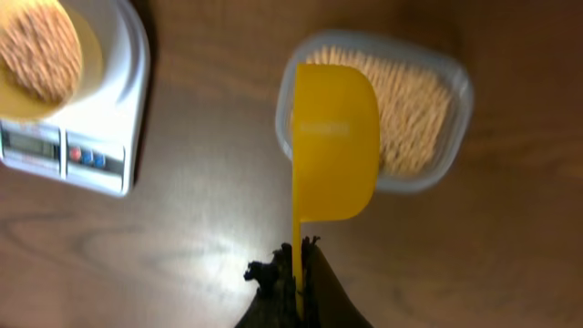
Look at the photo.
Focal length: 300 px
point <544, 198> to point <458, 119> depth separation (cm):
8
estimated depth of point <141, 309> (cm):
39
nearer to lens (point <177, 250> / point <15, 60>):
point <15, 60>
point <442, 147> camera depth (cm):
27
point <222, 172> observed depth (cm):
34
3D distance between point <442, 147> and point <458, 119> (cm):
3
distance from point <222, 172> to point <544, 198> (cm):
37
